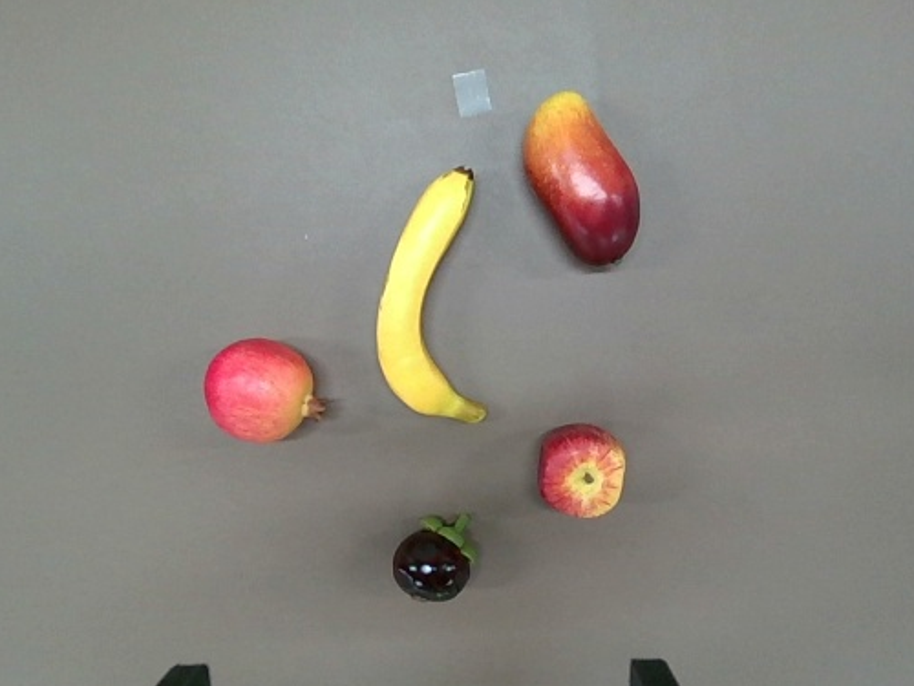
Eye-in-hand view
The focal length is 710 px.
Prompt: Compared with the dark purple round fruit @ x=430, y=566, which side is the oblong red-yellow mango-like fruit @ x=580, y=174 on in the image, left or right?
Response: right

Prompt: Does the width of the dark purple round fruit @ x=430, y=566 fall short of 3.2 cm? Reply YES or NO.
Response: NO

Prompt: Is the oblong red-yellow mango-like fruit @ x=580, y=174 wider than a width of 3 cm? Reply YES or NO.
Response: YES

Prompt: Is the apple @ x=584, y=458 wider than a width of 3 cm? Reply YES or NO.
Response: YES

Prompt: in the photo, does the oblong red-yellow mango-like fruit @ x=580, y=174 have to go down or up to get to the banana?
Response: down

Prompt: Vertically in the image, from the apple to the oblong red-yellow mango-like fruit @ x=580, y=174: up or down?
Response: up

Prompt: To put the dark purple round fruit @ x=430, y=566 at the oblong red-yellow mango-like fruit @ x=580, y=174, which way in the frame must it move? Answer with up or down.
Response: up

